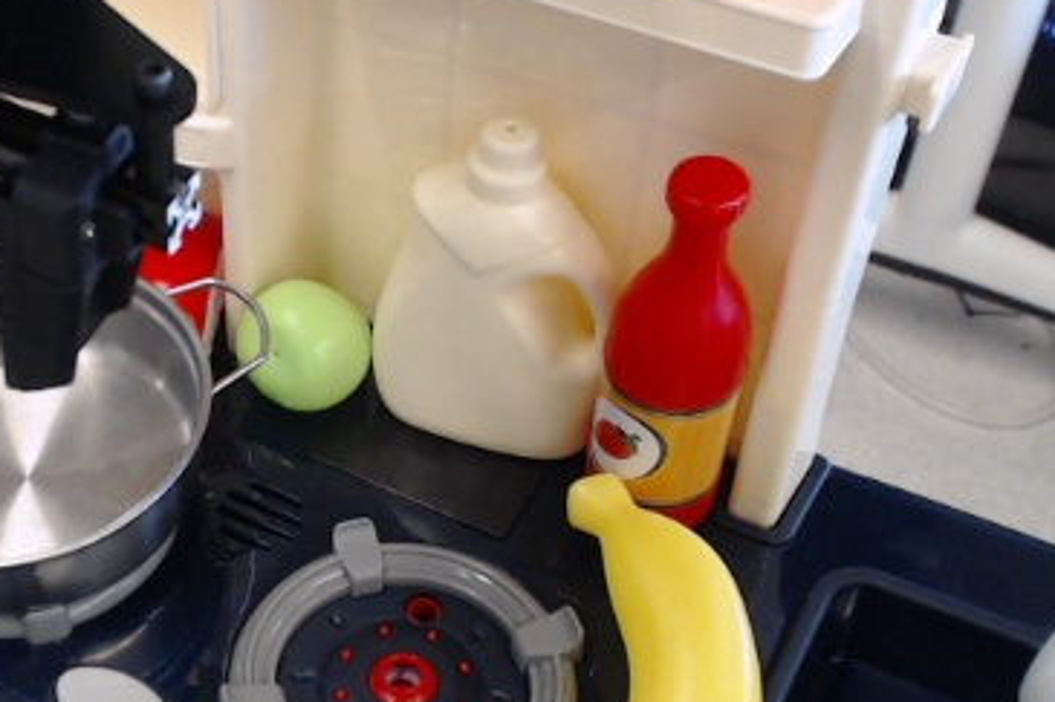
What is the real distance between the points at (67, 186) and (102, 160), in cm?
0.7
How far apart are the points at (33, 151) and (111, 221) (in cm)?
1.6
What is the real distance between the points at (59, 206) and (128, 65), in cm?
2.3
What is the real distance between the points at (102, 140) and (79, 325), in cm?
3.4
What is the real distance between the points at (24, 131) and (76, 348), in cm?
3.6
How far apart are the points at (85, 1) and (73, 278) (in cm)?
4.1
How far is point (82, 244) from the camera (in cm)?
26.4
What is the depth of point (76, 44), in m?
0.254
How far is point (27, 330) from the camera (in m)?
0.282
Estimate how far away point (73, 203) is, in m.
0.256
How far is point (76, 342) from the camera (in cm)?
28.2
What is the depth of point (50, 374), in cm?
28.9
